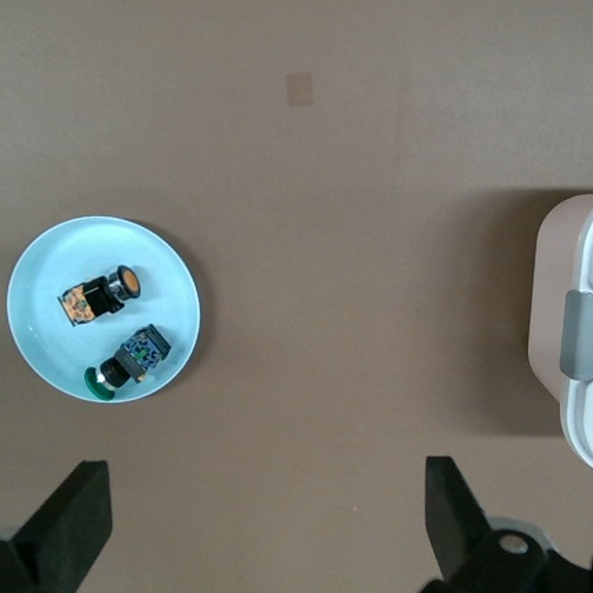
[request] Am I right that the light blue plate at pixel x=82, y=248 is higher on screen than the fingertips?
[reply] yes
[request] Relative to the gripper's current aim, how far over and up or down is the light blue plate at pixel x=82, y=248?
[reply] left 0.208 metres, up 0.049 metres
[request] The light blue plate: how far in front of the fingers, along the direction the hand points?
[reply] 0.361 metres
